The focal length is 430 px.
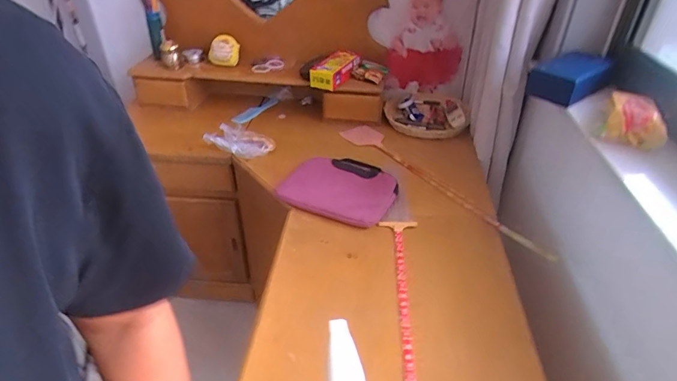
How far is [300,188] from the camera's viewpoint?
109.2 centimetres

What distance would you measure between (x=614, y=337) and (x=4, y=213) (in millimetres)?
1091

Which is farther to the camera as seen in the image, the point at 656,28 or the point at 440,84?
the point at 440,84

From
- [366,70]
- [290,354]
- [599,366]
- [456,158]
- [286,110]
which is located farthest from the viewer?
[286,110]

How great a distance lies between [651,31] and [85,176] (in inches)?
48.97

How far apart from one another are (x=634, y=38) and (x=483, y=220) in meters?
0.561

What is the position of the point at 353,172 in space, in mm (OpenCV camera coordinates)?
(38, -48, 1117)

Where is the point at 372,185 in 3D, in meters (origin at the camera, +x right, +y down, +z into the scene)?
(0.085, -0.013, 1.070)

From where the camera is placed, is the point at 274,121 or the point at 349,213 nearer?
the point at 349,213

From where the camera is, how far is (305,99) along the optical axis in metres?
1.525

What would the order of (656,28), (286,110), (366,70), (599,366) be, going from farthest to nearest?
(286,110), (366,70), (656,28), (599,366)

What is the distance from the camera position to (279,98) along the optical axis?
5.157 feet

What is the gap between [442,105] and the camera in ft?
4.906

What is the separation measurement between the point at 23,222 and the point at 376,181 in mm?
917

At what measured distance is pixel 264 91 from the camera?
1592 mm

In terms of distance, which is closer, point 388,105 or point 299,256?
point 299,256

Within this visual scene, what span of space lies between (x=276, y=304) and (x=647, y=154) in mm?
750

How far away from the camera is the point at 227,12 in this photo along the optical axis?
1.456 m

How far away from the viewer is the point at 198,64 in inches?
58.62

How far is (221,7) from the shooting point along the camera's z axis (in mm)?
1450

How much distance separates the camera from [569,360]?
0.958 m

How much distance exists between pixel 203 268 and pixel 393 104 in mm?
908

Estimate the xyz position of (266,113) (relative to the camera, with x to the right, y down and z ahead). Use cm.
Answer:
(-26.1, -27.9, 154.4)
